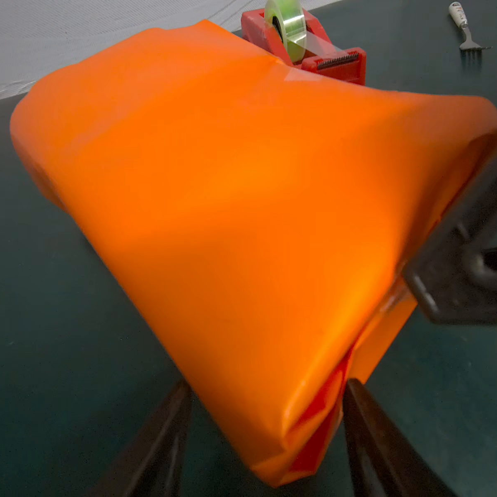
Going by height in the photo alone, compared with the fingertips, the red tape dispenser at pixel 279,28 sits higher.
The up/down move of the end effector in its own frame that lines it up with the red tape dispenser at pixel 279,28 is 0.13 m up.
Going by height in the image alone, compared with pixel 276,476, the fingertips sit higher.
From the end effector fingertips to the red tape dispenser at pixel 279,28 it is 0.26 m.
